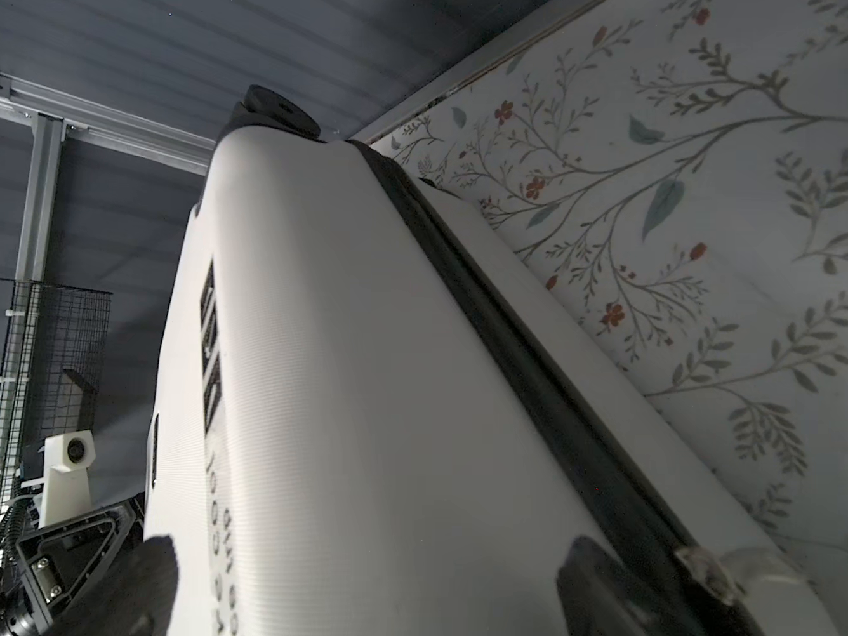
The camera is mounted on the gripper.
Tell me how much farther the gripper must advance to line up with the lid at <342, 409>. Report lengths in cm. Approx. 4.1cm.
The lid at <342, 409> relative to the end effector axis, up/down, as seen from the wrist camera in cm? 0.7cm up.
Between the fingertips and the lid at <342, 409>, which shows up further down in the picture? The fingertips.
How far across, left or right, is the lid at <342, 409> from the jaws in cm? 0.7cm to the left.
